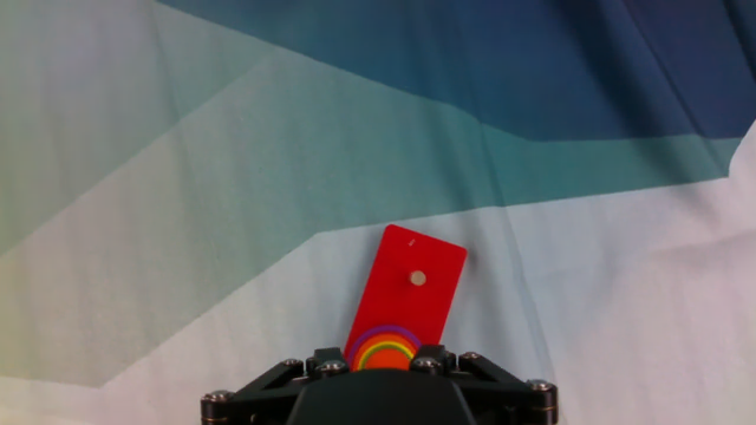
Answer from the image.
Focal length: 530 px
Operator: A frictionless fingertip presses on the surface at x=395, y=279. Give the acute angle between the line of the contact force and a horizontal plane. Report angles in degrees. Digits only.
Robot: 87
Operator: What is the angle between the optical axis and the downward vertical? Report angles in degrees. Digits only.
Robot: 7
